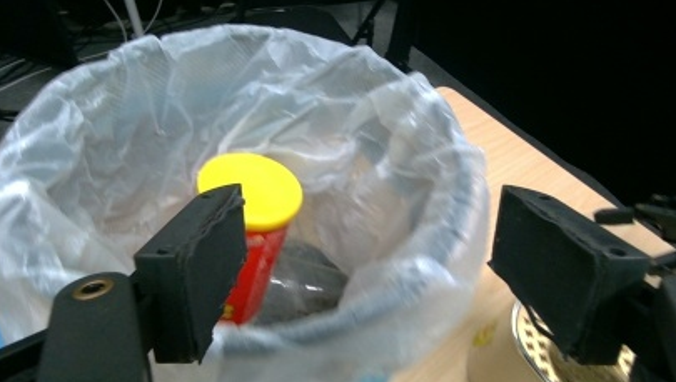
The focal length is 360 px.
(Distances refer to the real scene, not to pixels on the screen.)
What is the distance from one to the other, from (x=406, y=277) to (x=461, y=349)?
1.021 ft

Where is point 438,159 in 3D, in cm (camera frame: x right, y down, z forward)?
(6.2, -2.0, 22.5)

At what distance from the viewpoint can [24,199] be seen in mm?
154

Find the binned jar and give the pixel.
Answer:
(252, 232)

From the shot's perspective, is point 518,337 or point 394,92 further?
point 518,337

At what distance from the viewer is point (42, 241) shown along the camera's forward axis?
0.488 feet

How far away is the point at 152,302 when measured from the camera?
0.222 feet

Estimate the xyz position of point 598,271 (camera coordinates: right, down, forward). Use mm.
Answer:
(49, 15, 67)

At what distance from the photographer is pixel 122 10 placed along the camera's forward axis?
1742 millimetres

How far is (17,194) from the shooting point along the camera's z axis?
0.503 ft

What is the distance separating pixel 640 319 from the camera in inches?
2.51

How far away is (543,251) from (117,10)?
2181 mm

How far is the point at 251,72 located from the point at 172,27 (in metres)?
1.885

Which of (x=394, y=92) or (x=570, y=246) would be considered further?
(x=394, y=92)

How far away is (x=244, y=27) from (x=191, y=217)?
224 millimetres

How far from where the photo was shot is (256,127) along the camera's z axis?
0.938 ft

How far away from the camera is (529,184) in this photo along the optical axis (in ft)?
1.931

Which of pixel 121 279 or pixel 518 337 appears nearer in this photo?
pixel 121 279
